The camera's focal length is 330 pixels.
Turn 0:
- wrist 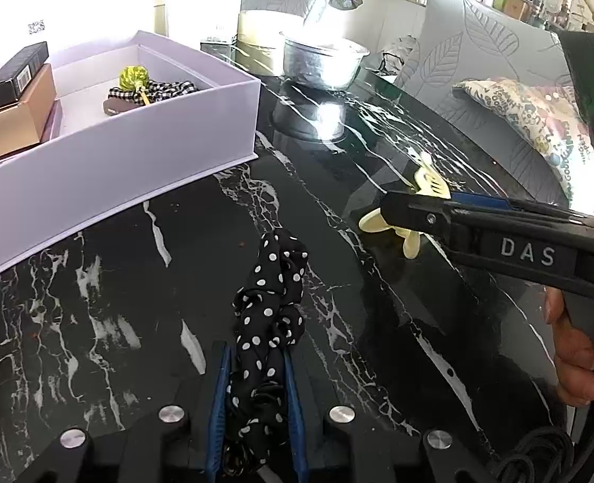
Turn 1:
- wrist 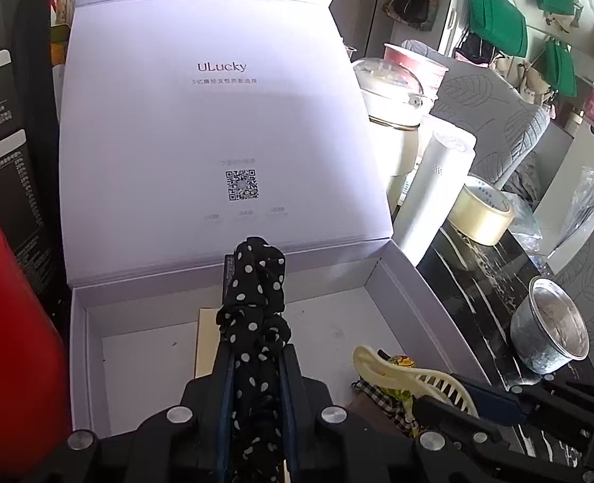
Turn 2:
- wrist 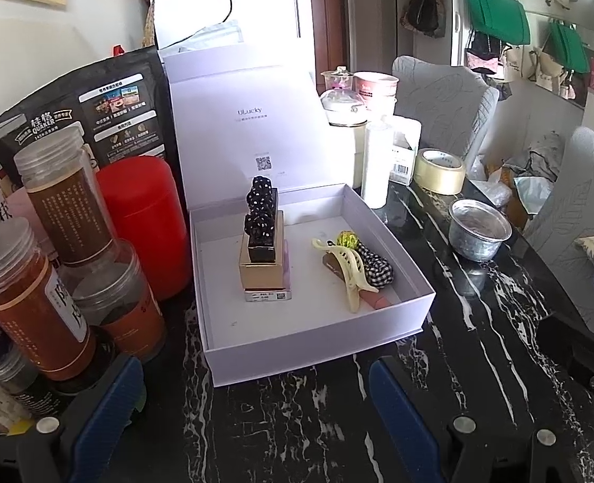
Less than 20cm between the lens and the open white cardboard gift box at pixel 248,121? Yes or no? no
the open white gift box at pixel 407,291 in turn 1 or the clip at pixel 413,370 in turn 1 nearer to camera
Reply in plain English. Comparing how far the open white gift box at pixel 407,291 in turn 1 and the clip at pixel 413,370 in turn 1 are from the camera, the nearer is the clip.
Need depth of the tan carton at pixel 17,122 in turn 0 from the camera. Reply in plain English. The tan carton at pixel 17,122 in turn 0 sits 14.8cm from the camera.
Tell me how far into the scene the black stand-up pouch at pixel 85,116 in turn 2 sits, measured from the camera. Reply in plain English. As far as I can tell, the black stand-up pouch at pixel 85,116 in turn 2 is 30.7cm from the camera.
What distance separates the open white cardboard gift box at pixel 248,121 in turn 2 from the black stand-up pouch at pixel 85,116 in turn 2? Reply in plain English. The direct distance between the open white cardboard gift box at pixel 248,121 in turn 2 and the black stand-up pouch at pixel 85,116 in turn 2 works out to 22.7cm.
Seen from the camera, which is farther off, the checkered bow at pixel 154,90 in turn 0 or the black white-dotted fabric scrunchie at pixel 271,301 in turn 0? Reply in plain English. In terms of distance to the camera, between the checkered bow at pixel 154,90 in turn 0 and the black white-dotted fabric scrunchie at pixel 271,301 in turn 0 the larger belongs to the checkered bow.
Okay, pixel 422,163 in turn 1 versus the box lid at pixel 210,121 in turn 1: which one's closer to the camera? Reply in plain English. Between pixel 422,163 in turn 1 and the box lid at pixel 210,121 in turn 1, the one more in the foreground is the box lid at pixel 210,121 in turn 1.
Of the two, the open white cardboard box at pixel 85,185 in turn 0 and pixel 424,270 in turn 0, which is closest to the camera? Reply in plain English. Weighing the open white cardboard box at pixel 85,185 in turn 0 against pixel 424,270 in turn 0 for camera distance, the nearer is the open white cardboard box at pixel 85,185 in turn 0.
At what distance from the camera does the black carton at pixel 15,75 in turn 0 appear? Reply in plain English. The z-distance from the camera to the black carton at pixel 15,75 in turn 0 is 13.3cm.
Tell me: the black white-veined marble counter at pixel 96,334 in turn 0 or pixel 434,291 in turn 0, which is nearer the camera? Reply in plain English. Of the black white-veined marble counter at pixel 96,334 in turn 0 and pixel 434,291 in turn 0, the lower depth value goes to the black white-veined marble counter at pixel 96,334 in turn 0.
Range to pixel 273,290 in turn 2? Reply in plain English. Pixel 273,290 in turn 2 is at a depth of 35.1cm.
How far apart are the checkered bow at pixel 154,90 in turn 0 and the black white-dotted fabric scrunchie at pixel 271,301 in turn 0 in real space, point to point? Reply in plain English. The actual distance between the checkered bow at pixel 154,90 in turn 0 and the black white-dotted fabric scrunchie at pixel 271,301 in turn 0 is close to 21.3cm.
